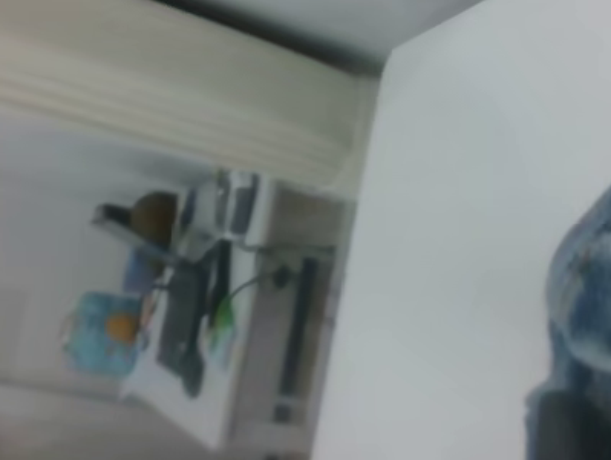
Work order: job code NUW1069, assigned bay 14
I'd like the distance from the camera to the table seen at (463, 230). around 71 centimeters
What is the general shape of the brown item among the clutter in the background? Roughly round
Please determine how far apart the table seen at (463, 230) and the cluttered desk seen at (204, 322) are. around 119 centimeters
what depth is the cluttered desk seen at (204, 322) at around 185 centimeters
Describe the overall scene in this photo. The view is blurry and tilted, with a large plain white surface filling much of the right side and something blue at the right edge. On the left, in the background, a white surface holds a jumble of items, including dark objects, a brown item and a light blue item with an orange patch.
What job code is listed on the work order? The job code is NUW1069.
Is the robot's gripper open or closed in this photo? It can't be told, because the gripper's jaws aren't clearly visible.
